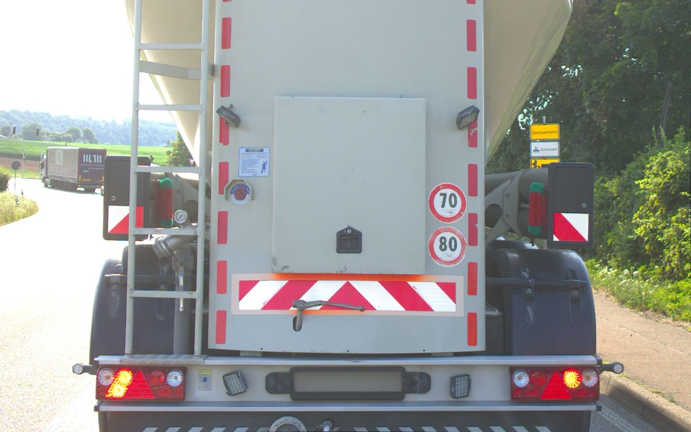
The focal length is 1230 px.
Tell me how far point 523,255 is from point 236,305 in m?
2.37

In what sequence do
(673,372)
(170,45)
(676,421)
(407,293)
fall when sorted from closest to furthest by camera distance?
1. (407,293)
2. (170,45)
3. (676,421)
4. (673,372)

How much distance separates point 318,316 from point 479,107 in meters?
1.30

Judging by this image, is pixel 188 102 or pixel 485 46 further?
pixel 188 102

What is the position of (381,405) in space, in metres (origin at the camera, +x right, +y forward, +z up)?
(0.18, 5.86, -0.91)

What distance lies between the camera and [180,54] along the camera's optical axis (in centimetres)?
662

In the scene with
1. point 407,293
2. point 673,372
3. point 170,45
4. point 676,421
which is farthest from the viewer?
point 673,372

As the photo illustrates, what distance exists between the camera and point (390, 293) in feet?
19.2

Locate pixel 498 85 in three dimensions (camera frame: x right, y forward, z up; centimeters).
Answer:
(79, 625, 63)

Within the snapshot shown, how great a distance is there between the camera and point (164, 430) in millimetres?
5883

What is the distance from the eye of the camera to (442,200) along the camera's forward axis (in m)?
5.94

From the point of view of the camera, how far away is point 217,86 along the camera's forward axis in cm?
619

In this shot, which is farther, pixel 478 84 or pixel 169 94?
pixel 169 94

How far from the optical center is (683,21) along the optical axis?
23.9 metres

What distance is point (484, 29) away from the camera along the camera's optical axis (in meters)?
6.19

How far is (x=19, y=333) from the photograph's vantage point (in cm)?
1301

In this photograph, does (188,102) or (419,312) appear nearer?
(419,312)

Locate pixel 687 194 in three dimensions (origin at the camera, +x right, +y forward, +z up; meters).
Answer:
(5.06, 18.12, 0.25)

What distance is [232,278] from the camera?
5950 millimetres

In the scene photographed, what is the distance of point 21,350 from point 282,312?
6.70 metres

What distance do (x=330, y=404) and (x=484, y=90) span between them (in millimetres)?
1703

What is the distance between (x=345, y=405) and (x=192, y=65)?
203 cm

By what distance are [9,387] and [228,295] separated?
4.30m
